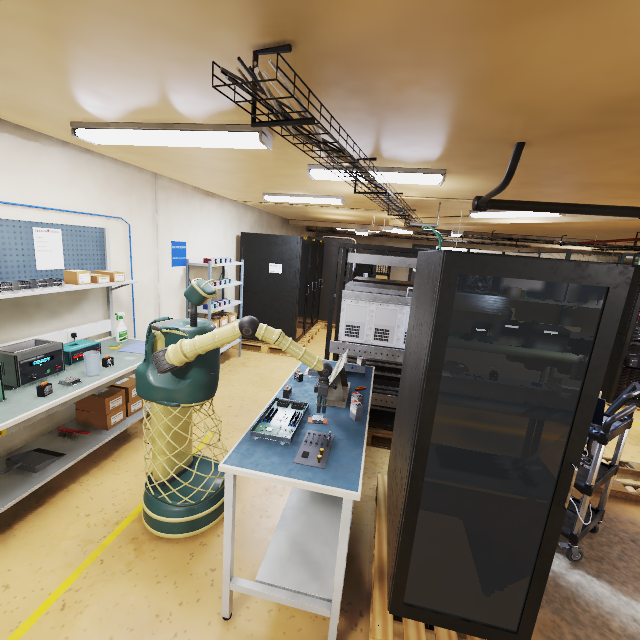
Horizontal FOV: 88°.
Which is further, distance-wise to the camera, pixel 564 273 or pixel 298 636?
pixel 298 636

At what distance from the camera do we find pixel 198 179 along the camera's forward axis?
3.68 m

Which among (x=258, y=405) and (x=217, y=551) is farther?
(x=258, y=405)

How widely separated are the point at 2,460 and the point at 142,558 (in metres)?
1.26

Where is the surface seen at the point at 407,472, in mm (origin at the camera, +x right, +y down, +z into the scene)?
(381, 664, 1445)

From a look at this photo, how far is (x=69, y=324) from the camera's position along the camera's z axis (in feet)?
8.89

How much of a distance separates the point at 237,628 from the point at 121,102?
265.5cm

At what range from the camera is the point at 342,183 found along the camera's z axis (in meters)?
3.24

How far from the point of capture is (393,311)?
2.94 metres

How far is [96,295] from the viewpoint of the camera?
115.47 inches

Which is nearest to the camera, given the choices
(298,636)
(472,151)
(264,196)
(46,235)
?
(298,636)

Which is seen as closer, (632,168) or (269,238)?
(632,168)

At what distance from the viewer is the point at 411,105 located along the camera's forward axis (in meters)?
1.43

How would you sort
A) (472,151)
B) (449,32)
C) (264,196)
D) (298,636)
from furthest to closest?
(264,196) → (472,151) → (298,636) → (449,32)

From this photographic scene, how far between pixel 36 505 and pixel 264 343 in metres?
3.77

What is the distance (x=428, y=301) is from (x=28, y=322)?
274.5 centimetres

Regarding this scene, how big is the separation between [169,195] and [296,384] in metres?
2.76

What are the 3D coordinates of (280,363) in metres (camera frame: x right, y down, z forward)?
(-0.624, 0.687, 5.238)

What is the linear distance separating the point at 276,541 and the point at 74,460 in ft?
5.18

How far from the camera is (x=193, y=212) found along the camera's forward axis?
421.9cm

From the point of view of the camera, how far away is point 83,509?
2.22 m

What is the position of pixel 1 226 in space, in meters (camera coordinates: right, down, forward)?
(-2.055, -0.603, 2.139)

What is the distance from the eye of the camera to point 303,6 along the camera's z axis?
894mm
